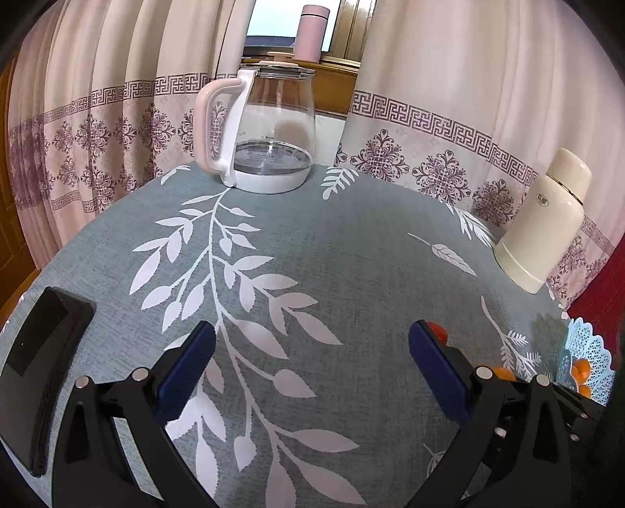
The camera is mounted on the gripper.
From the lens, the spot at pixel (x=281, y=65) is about 23.6 cm away.
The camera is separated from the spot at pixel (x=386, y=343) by 17.9 cm.
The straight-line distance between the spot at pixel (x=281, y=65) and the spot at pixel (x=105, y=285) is 31.8 cm.
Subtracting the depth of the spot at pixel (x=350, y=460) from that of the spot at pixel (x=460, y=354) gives -2.9 cm.
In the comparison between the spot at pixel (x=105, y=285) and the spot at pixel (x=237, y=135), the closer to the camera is the spot at pixel (x=105, y=285).
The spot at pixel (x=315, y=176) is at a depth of 40.9 cm.
